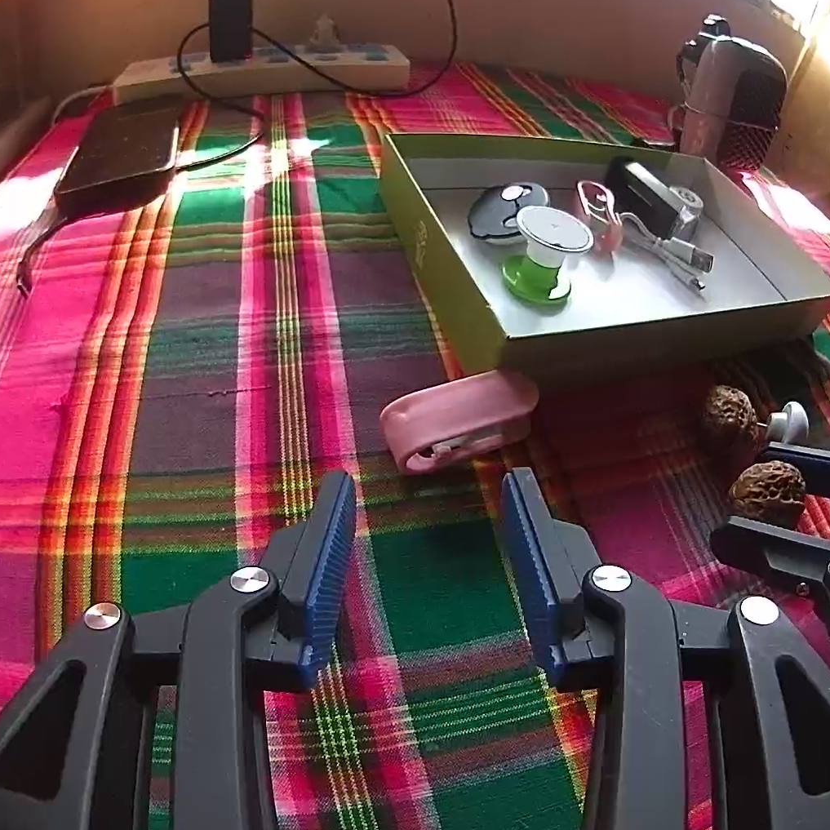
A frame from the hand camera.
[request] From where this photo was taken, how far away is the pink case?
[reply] around 0.144m
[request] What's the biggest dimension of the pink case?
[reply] around 0.049m
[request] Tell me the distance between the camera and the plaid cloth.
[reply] around 0.170m
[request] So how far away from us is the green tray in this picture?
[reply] around 0.178m
